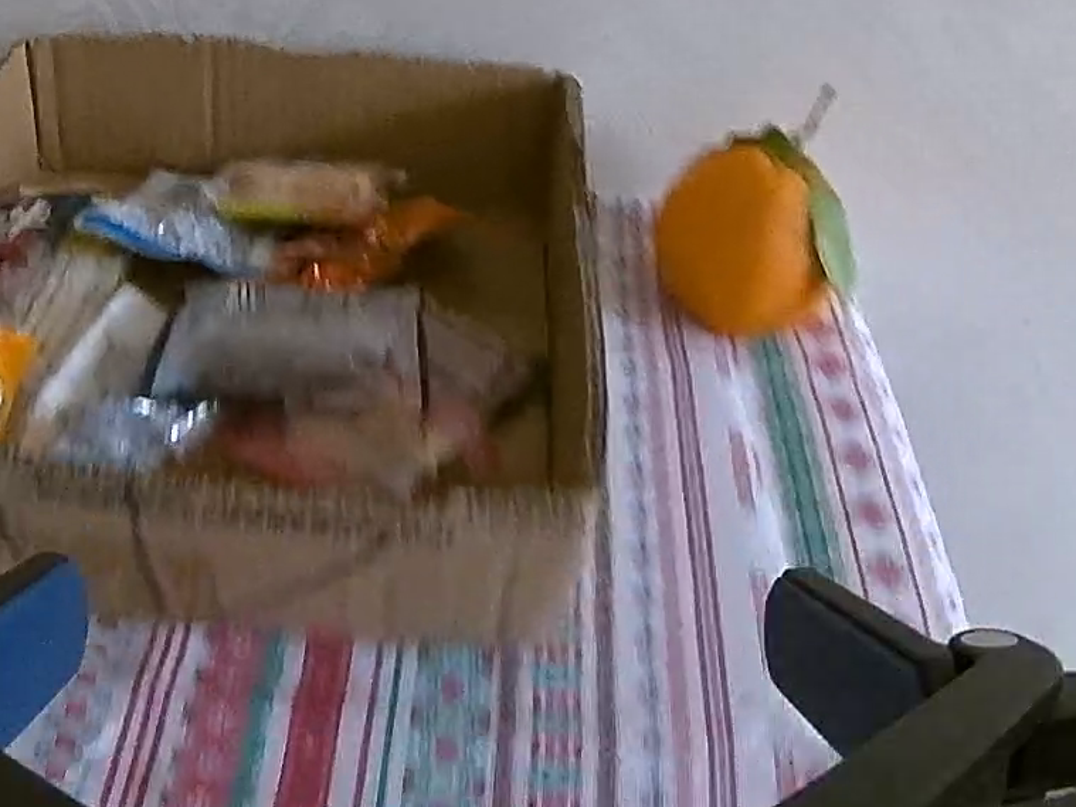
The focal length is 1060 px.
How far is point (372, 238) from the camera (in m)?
0.393
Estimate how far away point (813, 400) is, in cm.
41.2
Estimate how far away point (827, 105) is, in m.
0.470
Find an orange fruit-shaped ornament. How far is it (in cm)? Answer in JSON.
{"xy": [752, 238], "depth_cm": 40.9}
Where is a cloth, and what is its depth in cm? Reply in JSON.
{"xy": [634, 738], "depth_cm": 28.6}
